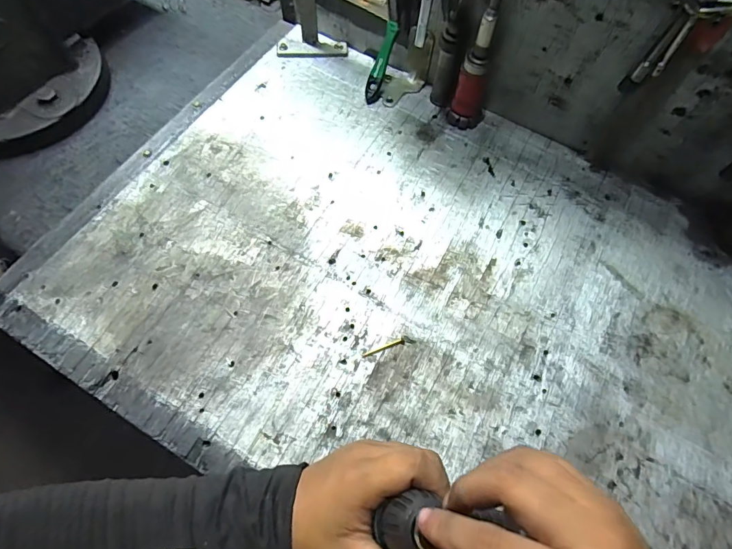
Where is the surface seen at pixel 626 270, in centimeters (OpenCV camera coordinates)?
(32.2, -0.5, 51.3)

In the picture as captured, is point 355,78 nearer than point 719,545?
No

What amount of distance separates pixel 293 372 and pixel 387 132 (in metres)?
0.350

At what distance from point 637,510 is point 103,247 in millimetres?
636

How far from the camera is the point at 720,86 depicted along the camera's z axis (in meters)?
0.433

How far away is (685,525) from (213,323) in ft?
1.698

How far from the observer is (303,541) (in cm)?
25.2

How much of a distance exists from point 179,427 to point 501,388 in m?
0.334

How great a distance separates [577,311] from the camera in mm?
489

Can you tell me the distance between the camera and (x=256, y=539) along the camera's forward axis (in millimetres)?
256

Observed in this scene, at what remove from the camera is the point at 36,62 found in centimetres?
55.1

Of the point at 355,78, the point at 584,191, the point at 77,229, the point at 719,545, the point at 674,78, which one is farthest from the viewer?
the point at 355,78

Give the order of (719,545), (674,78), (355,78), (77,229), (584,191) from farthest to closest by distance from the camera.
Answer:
(355,78) > (584,191) > (77,229) > (674,78) > (719,545)

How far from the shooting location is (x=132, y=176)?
0.534 meters

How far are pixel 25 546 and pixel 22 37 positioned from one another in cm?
58.3

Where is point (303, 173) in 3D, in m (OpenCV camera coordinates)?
(-0.082, -0.133, 0.550)

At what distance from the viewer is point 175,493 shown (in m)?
0.272

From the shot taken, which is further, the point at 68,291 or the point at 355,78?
the point at 355,78

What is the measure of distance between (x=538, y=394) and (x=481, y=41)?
1.332 ft

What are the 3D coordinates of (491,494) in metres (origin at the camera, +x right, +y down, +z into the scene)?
(0.057, 0.099, 0.188)

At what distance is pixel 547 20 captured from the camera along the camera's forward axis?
467 mm

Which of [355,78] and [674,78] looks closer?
[674,78]

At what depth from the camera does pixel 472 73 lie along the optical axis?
1.721 ft
